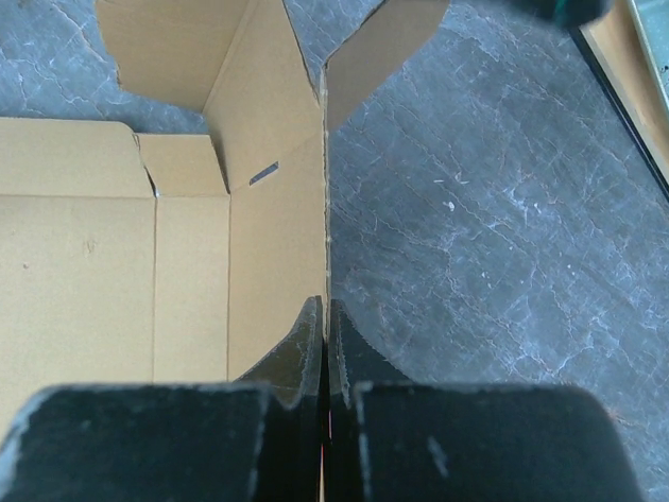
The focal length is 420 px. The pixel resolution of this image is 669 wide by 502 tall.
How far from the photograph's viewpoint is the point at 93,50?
0.319 m

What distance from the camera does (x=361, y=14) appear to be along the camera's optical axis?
0.337 metres

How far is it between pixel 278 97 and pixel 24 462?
17.4cm

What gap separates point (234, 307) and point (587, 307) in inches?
11.76

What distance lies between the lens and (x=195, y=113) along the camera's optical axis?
32.7 centimetres

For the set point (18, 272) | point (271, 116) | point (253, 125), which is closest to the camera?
point (271, 116)

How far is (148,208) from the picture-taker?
0.312 meters

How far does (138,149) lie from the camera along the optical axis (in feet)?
1.009

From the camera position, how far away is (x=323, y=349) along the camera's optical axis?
100mm

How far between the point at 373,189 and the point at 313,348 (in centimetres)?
25.5

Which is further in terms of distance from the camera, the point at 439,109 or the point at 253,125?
the point at 439,109

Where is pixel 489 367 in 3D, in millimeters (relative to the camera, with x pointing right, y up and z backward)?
(131, -99, -351)

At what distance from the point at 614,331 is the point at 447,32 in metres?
0.294

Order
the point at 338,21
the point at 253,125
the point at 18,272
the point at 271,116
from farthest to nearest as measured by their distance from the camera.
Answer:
1. the point at 338,21
2. the point at 18,272
3. the point at 253,125
4. the point at 271,116

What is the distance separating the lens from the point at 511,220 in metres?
0.350

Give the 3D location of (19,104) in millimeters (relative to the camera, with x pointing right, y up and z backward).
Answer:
(-242, 113, -315)

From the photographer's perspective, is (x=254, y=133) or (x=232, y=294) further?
(x=232, y=294)

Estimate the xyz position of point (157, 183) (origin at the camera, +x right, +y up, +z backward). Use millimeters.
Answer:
(-132, 51, -308)

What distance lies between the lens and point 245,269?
278 millimetres

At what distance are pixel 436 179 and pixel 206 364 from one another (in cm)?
23.5

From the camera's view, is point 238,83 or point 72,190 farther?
point 72,190

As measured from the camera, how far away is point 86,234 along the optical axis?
306 mm

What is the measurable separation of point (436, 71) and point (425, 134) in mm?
53
